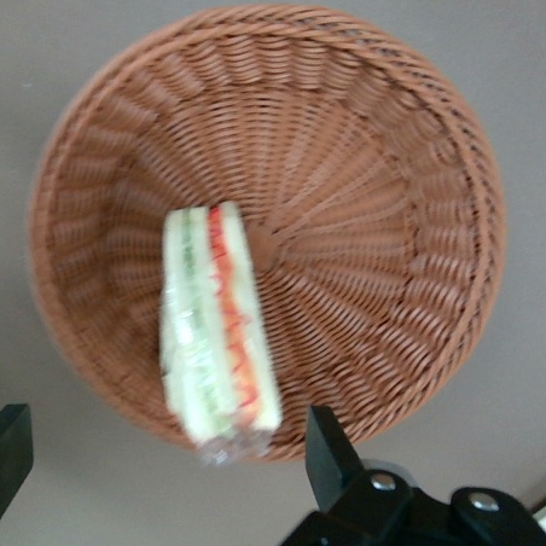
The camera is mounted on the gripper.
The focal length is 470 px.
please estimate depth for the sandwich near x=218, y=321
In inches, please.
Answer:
10.5 in
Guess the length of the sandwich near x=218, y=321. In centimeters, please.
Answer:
15.5 cm
